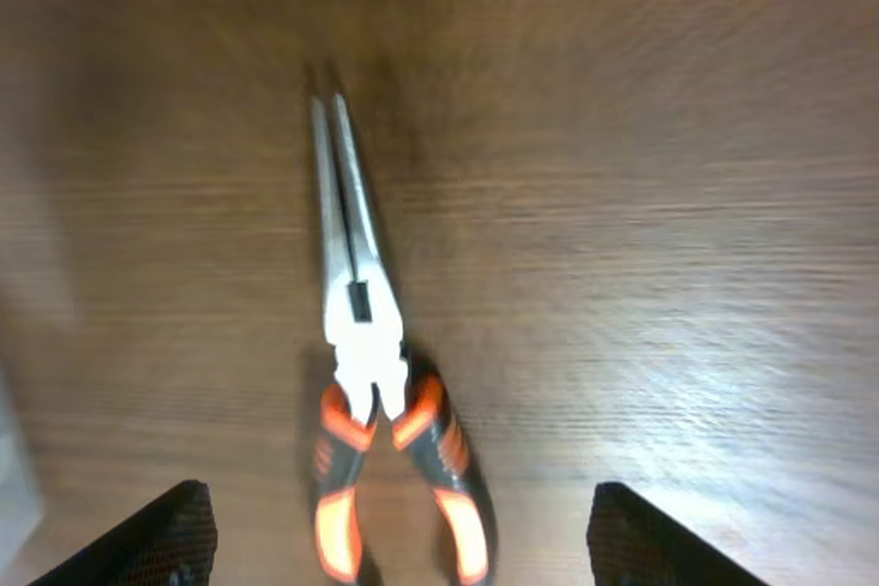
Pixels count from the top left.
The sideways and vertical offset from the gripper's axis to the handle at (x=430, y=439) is 0.3in to the right and 0.9in down.
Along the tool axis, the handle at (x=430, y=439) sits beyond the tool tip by 1.9in.
